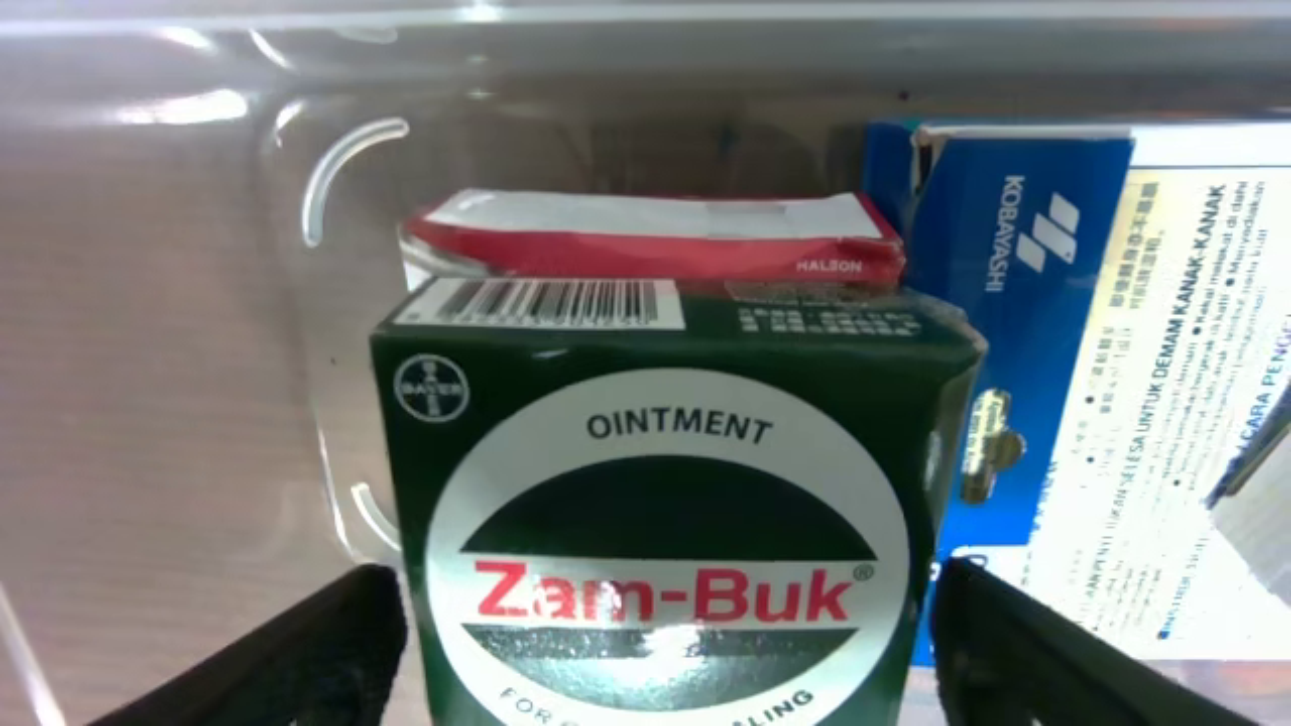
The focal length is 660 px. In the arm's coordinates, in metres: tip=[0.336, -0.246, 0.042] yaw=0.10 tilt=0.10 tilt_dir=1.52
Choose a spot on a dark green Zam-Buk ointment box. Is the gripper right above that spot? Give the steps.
Dark green Zam-Buk ointment box: at (666, 545)
Where the gripper would land: (644, 596)
Offset right in the picture ~ 0.002 m
Offset up in the picture ~ 0.019 m
Picture right, in the arm's axes = (cos(yaw), sin(yaw)) = (cos(0.10), sin(0.10)) = (0.995, 0.100)
Picture up, in the arm's axes = (-sin(yaw), cos(yaw)) = (-0.100, 0.995)
Move = offset right * picture right + offset up * picture up = 0.002 * (0.995, 0.100) + 0.019 * (-0.100, 0.995) = (0.000, 0.019) m
New position = tip + move = (0.336, -0.246) + (0.000, 0.019) = (0.336, -0.227) m
Distance to move = sqrt(0.000**2 + 0.019**2) = 0.019 m
Lined up (within 0.02 m)? 0.019 < 0.02, so yes
